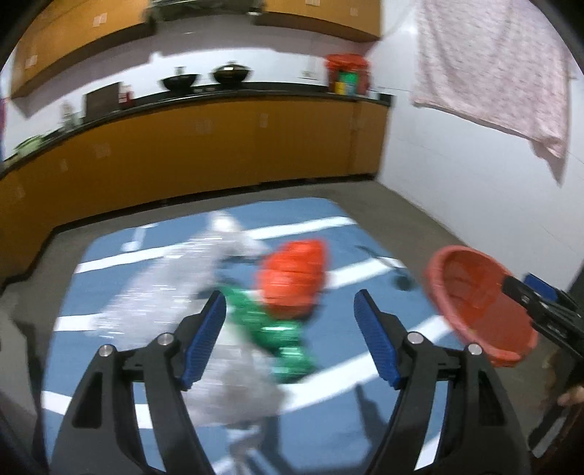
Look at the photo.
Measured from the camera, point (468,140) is 1.0 metres away.
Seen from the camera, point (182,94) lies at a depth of 1.2 metres.
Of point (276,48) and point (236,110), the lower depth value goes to point (236,110).
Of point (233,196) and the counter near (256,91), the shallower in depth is the counter near (256,91).
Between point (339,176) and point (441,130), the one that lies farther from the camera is point (339,176).
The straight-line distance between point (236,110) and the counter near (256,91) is 0.2 metres.
